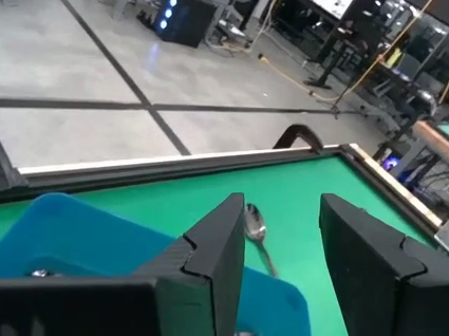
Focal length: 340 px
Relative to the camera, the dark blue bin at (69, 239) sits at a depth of 29 centimeters.
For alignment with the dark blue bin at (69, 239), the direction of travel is left.
